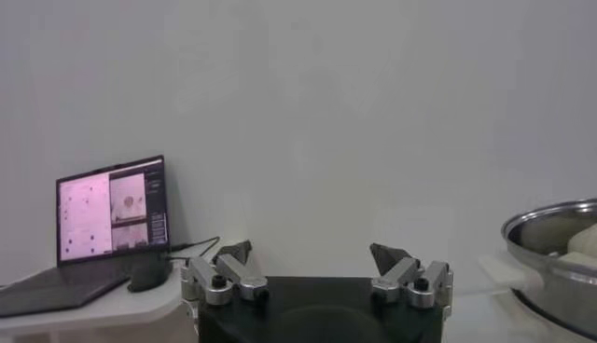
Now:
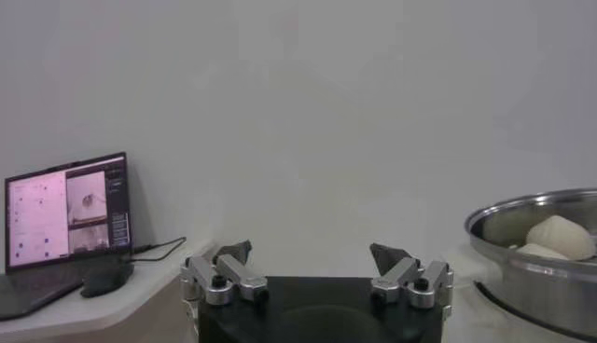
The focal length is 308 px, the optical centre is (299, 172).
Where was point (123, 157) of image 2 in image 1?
[161, 159]
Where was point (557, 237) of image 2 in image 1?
out of view
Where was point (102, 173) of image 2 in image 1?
[142, 175]
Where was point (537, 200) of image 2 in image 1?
[580, 207]
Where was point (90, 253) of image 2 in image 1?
[131, 251]
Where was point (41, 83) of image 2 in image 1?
[88, 91]
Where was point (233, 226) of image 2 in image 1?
[264, 227]
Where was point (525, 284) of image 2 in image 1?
[569, 294]
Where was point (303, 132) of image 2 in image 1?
[333, 136]
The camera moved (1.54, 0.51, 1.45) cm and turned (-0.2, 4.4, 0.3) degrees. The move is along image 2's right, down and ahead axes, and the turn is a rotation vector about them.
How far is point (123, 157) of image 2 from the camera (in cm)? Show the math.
Match in image 1: (161, 159)
Lens distortion: small
Corrected for the turn = (161, 159) rotated by (0.2, -4.4, -0.3) degrees = (131, 158)
Parallax in x = 131 - 123 = 8 px, too small to triangulate
Depth: about 75.8 cm
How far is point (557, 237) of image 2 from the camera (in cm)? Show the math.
Match in image 1: out of view, so can't triangulate
Depth: about 42.3 cm
